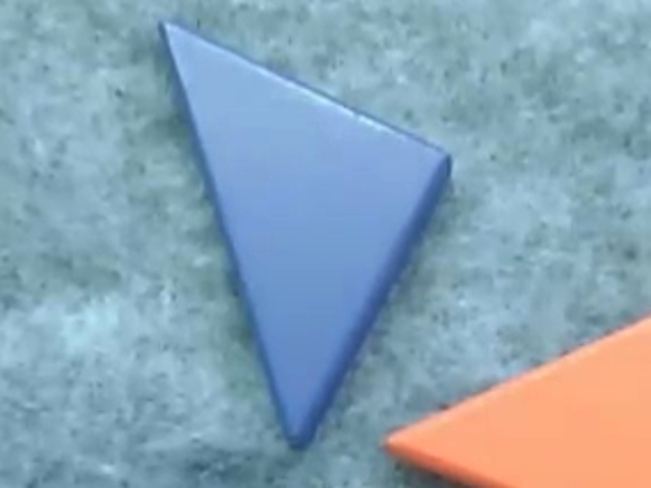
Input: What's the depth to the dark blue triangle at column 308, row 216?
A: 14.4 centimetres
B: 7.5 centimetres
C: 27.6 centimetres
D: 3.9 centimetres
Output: A
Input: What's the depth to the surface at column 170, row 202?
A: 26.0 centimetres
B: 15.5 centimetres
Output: B
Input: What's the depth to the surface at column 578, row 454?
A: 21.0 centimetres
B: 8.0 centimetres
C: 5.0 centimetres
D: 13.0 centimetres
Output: D
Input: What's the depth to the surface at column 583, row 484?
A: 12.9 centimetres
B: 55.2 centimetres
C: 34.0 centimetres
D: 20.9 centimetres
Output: A
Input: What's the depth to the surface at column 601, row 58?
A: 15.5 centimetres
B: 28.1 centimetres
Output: A
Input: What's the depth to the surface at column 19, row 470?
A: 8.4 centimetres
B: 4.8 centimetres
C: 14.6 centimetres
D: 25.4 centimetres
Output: C
